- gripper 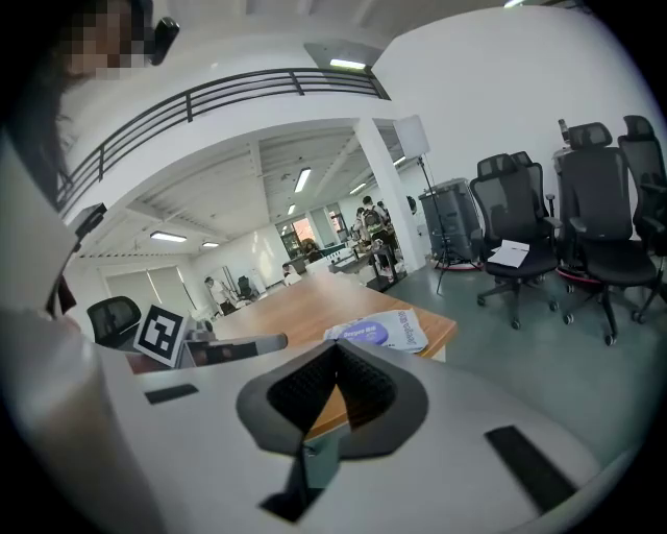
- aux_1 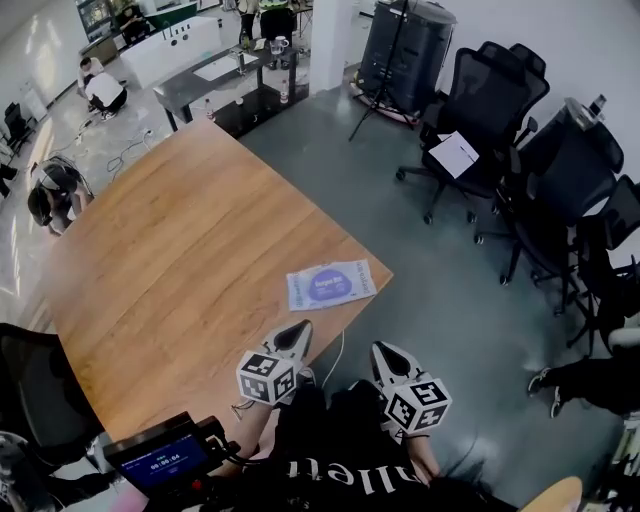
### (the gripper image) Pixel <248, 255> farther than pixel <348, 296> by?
4.12 metres

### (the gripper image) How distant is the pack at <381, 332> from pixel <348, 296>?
0.30 metres

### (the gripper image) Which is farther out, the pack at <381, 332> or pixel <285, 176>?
pixel <285, 176>

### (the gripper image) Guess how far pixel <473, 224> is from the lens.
1.46 metres

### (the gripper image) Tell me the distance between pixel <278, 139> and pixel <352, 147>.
1.59 metres

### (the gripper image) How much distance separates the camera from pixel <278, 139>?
1.90 metres

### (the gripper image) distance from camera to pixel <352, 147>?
2.80 metres

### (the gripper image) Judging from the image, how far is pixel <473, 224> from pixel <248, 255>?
5.48 metres

